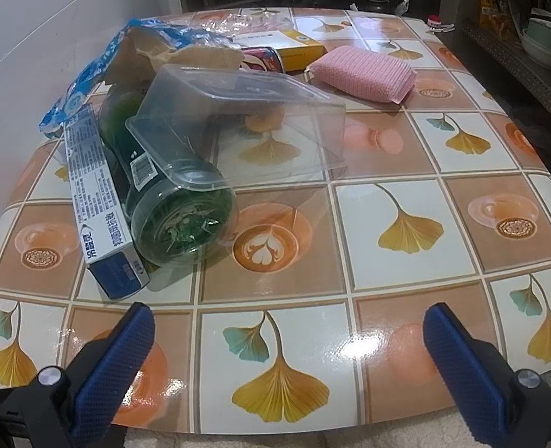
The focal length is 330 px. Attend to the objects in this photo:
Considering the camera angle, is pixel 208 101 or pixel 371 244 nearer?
pixel 208 101

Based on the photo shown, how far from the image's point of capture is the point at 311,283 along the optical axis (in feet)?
0.695

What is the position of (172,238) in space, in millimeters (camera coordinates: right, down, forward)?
(-64, 9, 202)

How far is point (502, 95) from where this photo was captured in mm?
1047

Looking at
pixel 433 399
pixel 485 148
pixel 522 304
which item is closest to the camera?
pixel 433 399

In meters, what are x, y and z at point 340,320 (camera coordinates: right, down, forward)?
(0.039, 0.059, 0.194)

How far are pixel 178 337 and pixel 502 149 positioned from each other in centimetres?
33.6

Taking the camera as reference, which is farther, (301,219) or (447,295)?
(301,219)

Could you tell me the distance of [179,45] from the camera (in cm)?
22.1

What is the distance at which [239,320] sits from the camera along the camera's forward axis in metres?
0.200

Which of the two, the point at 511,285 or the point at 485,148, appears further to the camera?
the point at 485,148

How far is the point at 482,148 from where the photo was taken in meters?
0.278

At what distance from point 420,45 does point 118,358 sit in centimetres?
53.3

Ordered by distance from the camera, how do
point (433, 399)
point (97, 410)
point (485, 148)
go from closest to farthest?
1. point (97, 410)
2. point (433, 399)
3. point (485, 148)

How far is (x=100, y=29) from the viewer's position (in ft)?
1.778

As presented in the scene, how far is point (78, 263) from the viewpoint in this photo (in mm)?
228

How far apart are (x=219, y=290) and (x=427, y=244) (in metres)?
0.148

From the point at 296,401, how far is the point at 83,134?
270 millimetres

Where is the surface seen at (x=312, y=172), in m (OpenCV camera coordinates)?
(0.031, -0.043, 0.274)

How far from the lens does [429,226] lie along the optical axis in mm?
230

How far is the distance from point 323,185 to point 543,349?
214 millimetres

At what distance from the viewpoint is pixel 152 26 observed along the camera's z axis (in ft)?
0.699

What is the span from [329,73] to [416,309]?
26.0cm
